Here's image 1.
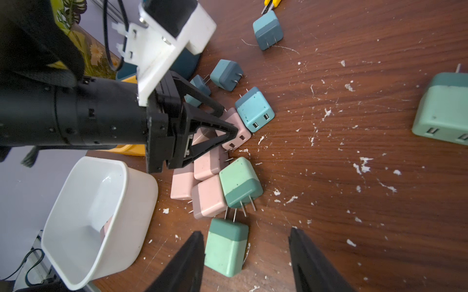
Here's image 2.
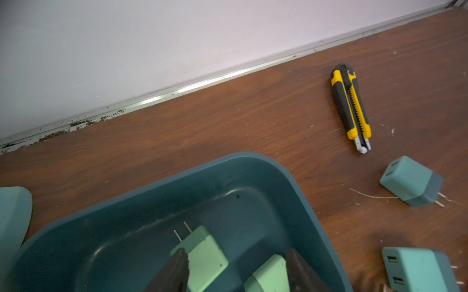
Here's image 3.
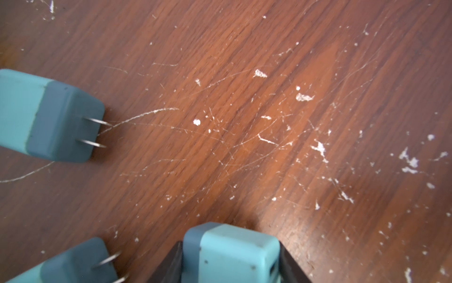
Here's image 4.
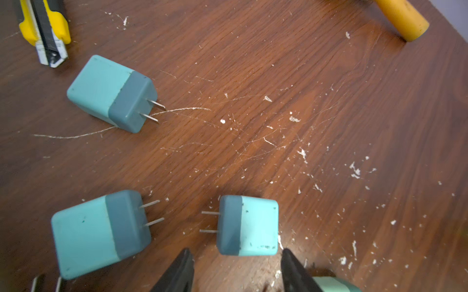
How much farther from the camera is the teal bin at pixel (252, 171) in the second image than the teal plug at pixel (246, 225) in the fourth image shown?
60 mm
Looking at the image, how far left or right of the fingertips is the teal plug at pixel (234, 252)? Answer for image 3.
Right: 3 mm
